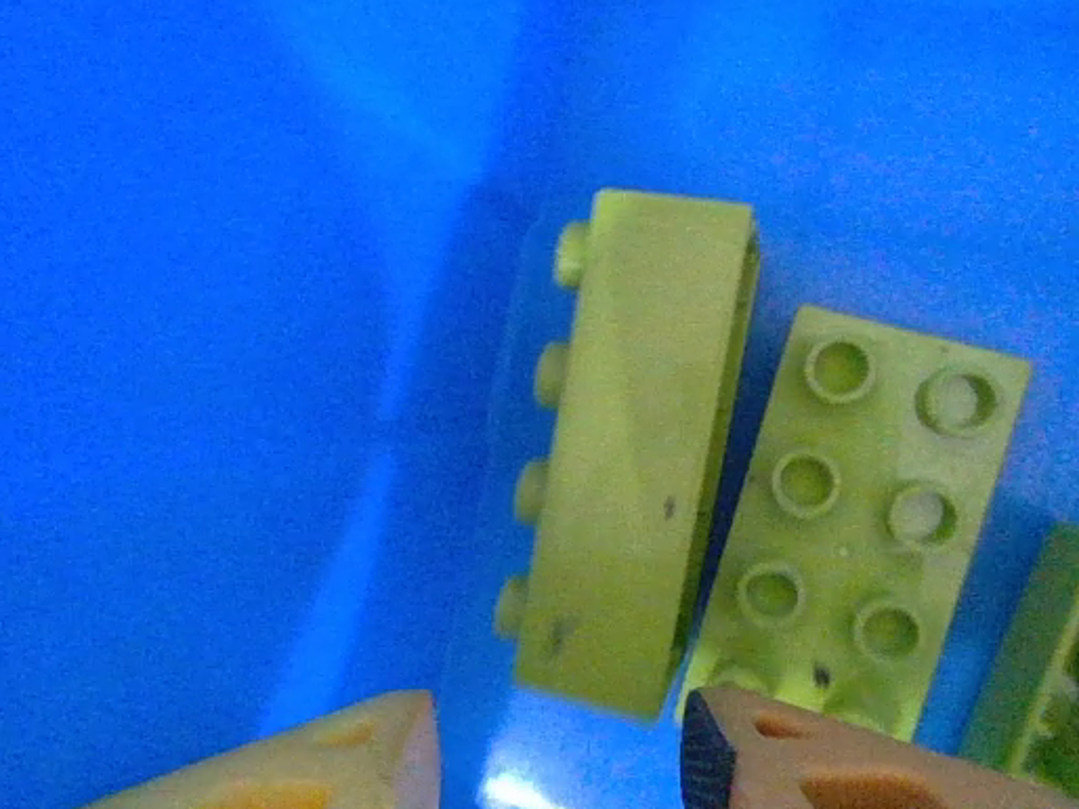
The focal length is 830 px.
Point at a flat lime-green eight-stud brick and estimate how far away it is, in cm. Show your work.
Location: (857, 528)
Endpoints: (741, 490), (970, 559)
Size in the image = sqrt((970 - 741)**2 + (559 - 490)**2) = 239 px
Physical size ~ 3.1 cm
Depth = focal length * physical size / size in the image = 830 * 3.1 / 239 = 10.8 cm
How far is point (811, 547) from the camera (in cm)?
11.4
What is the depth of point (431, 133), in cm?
9.7
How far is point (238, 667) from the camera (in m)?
0.082
